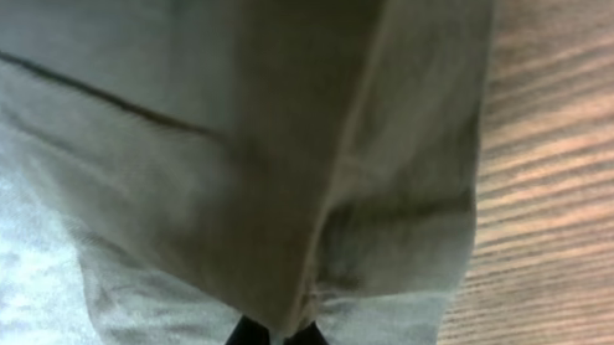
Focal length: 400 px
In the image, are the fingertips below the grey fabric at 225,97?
yes

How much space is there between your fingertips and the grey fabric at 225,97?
5.5 centimetres

